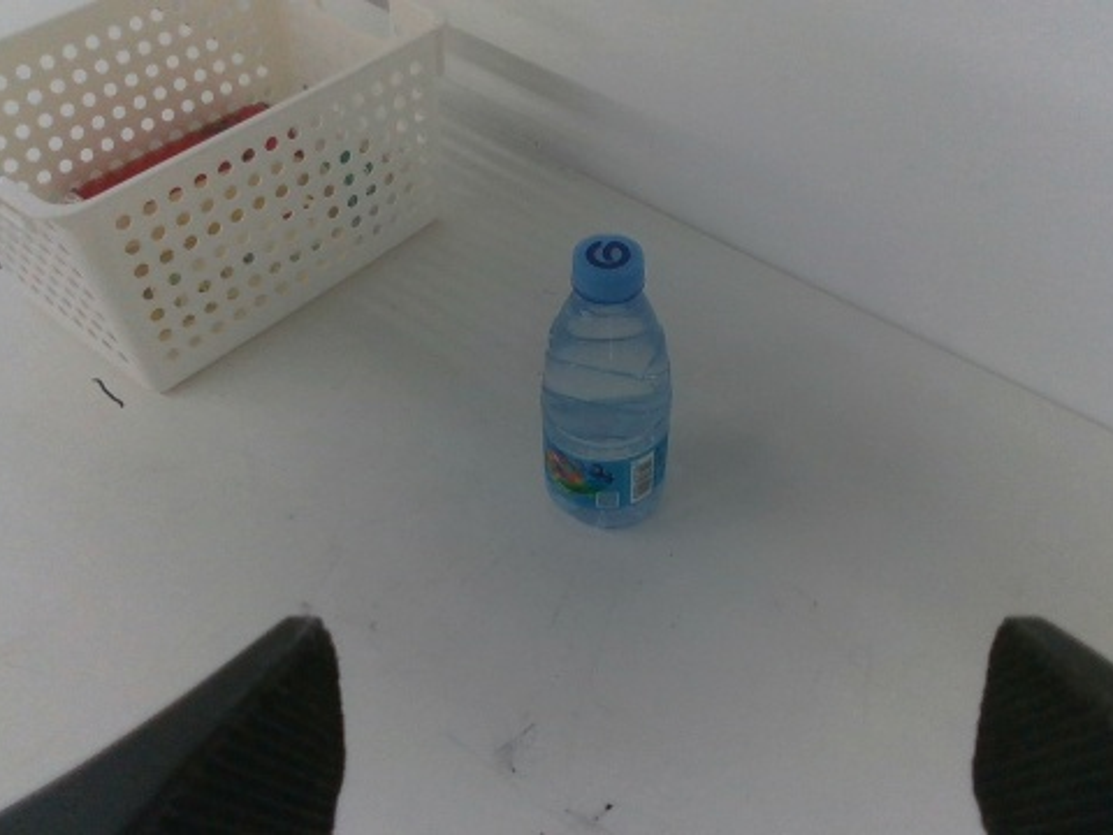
For the bottle, the width is 59 mm.
